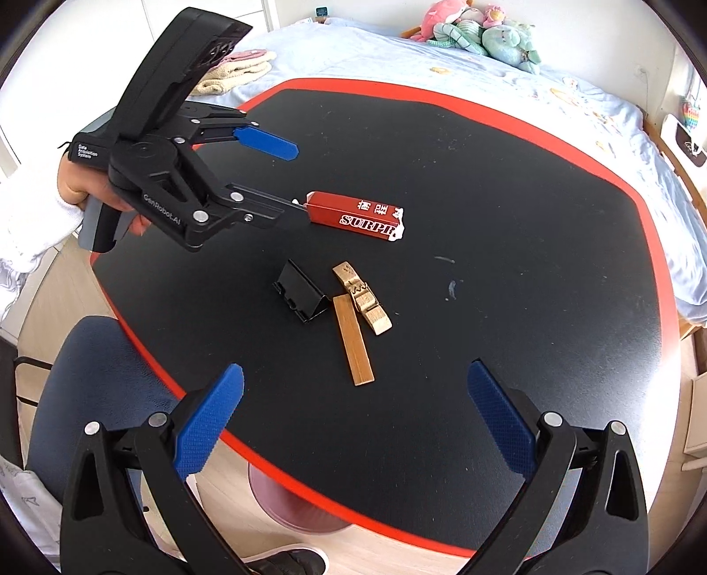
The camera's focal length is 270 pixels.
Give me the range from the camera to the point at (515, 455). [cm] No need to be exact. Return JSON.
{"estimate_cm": 6}
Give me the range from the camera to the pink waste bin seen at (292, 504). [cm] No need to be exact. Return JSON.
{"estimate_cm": 35}
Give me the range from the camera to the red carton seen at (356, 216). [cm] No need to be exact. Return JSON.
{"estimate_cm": 20}
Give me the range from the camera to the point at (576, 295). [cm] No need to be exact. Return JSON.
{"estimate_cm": 17}
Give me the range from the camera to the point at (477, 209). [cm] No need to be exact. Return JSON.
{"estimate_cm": 22}
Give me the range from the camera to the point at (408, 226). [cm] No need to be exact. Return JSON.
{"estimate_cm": 21}
